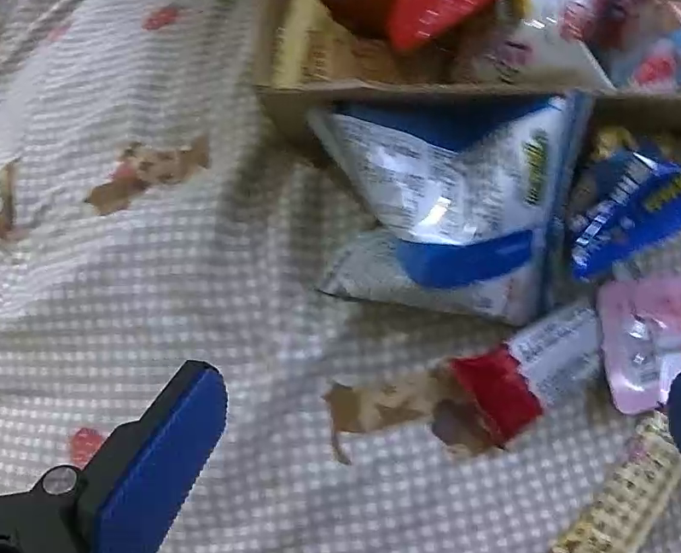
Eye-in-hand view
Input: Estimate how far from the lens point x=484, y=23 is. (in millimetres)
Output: That's 227 mm.
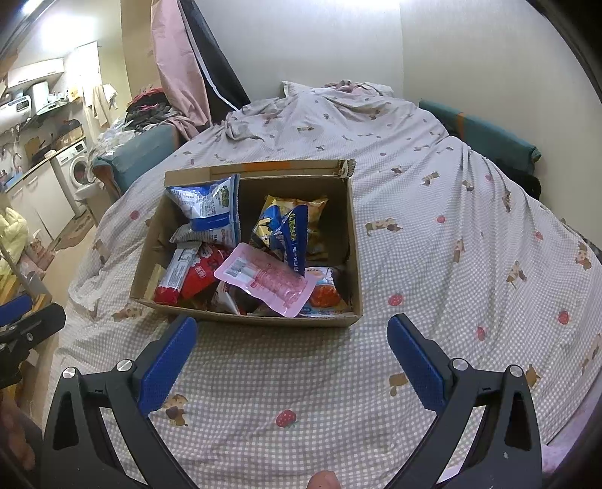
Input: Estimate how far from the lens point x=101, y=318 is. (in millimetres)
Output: That's 303 mm.
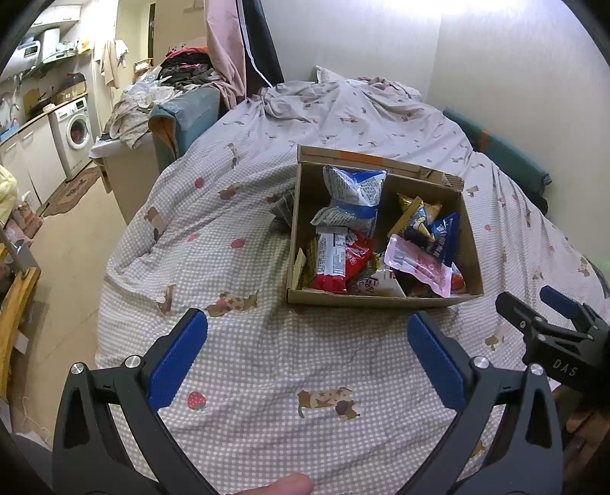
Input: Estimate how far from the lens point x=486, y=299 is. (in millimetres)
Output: That's 336 mm.
